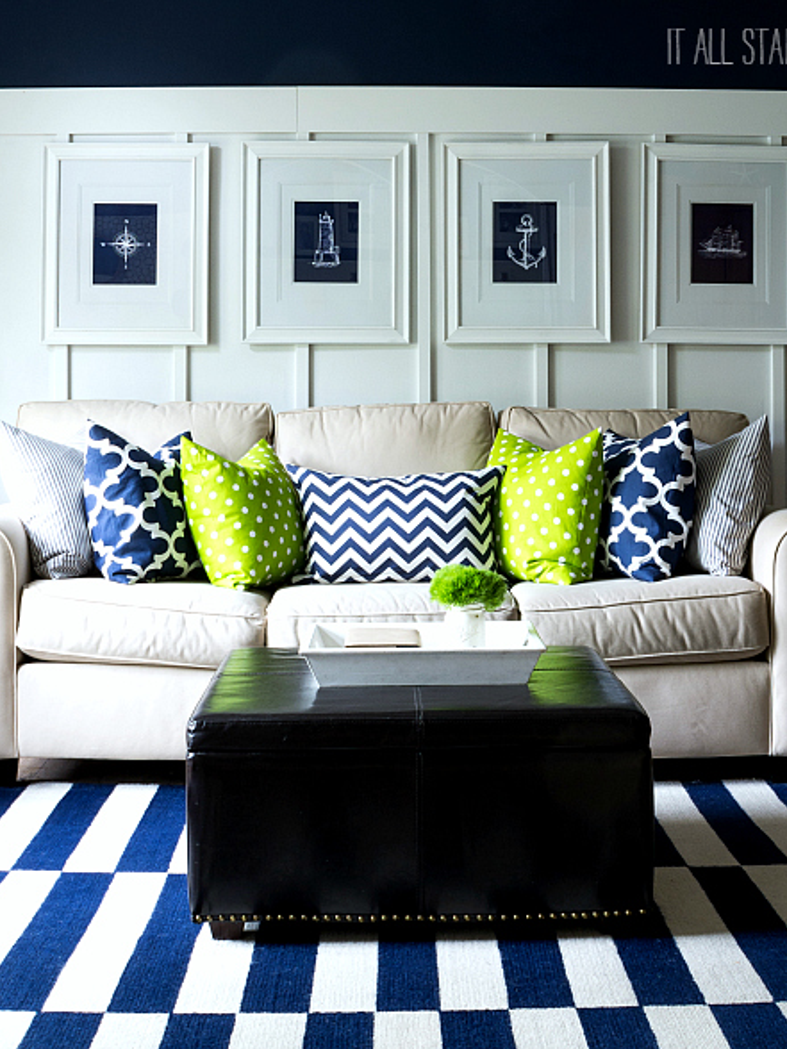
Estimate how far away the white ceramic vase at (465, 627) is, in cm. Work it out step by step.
Opposite edges: (465, 606), (465, 649)
Real size ≈ 9.6 cm
Size in pixels = 649 - 606 = 43 px
Focal length ≈ 1210 px
Distance = focal length * real size / size in pixels = 1210 * 9.6 / 43 = 270.1 cm
